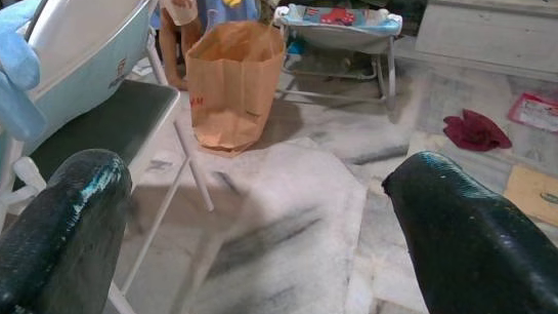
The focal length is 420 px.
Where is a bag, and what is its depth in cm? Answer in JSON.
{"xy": [232, 79], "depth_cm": 119.2}
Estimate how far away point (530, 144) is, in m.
1.370
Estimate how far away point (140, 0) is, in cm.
69.5
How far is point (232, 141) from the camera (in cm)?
131.2
